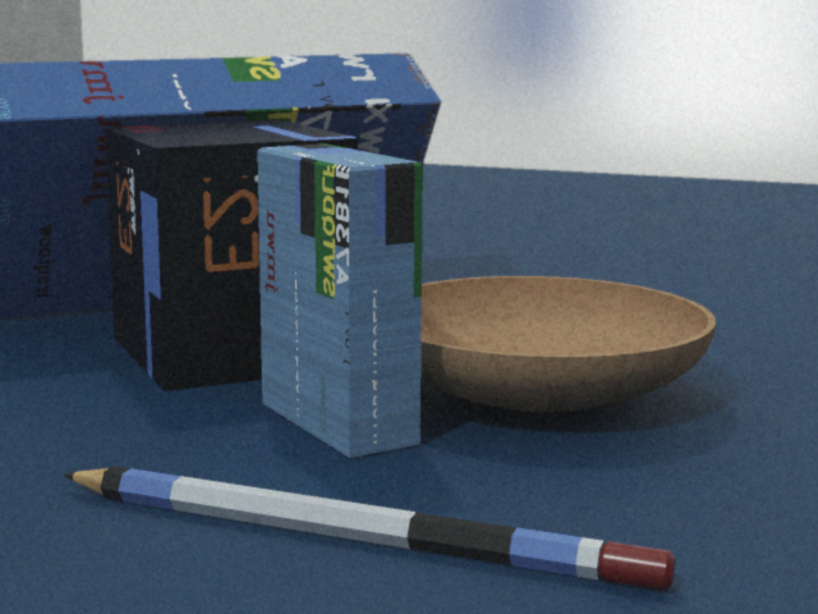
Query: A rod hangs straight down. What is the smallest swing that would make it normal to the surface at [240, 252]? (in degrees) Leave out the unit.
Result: 90
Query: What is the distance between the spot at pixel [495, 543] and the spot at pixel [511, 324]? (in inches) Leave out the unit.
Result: 6
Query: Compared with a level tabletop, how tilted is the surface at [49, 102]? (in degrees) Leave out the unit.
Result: 31
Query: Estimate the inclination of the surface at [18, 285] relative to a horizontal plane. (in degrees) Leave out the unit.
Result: 59
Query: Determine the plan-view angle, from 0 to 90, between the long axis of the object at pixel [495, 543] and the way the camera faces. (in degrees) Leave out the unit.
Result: 71
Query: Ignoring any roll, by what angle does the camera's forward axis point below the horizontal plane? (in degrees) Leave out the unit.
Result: 13
